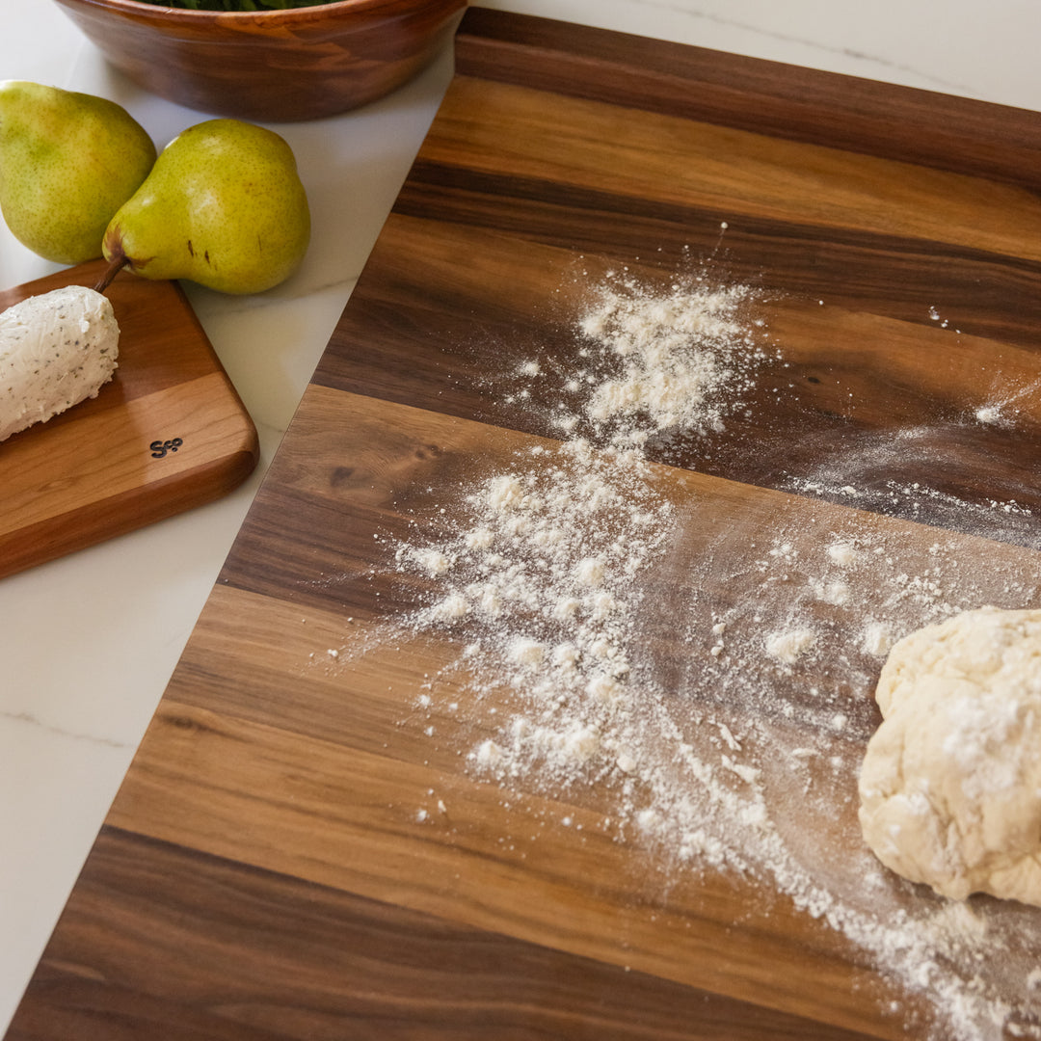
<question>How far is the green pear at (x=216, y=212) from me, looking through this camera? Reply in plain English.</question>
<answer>Looking through the camera, the green pear at (x=216, y=212) is about 0.59 meters away.</answer>
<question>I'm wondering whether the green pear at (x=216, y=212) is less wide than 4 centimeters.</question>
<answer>No.</answer>
